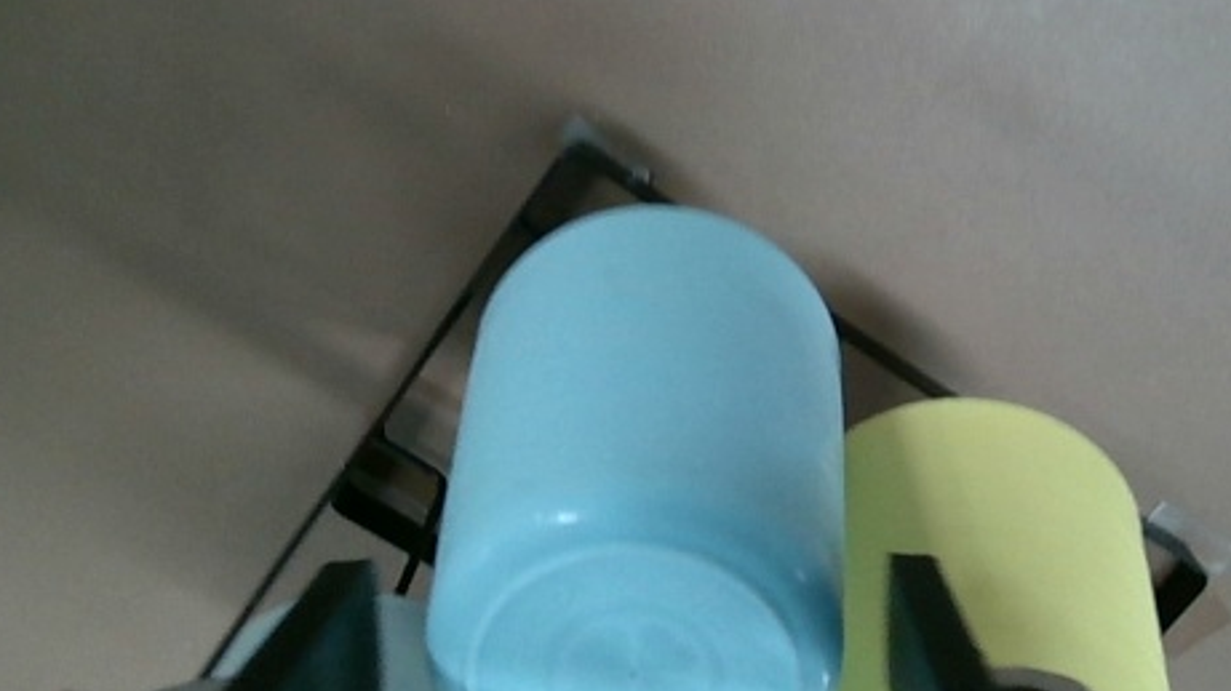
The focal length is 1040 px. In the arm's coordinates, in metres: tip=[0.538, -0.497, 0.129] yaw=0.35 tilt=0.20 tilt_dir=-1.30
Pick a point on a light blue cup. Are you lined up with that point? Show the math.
Light blue cup: pixel (634, 630)
Spot straight below the gripper: (634, 591)
Offset right in the picture ≈ 0.001 m
Offset up in the picture ≈ 0.005 m, after correcting for the viewing angle (in raw pixels, the point is below the landing spot)
Picture right, in the arm's axes = (cos(yaw), sin(yaw)) = (cos(0.35), sin(0.35)) = (0.939, 0.343)
Picture up, in the arm's axes = (-sin(yaw), cos(yaw)) = (-0.343, 0.939)
Move = offset right × picture right + offset up × picture up = 0.001 × (0.939, 0.343) + 0.005 × (-0.343, 0.939) = (-0.001, 0.005) m
Goal = tip + move = (0.538, -0.497) + (-0.001, 0.005) = (0.537, -0.492) m
Distance to move = √((-0.001)² + 0.005²) = 0.005 m
Lined up (within 0.02 m)? 0.005 < 0.02, so yes
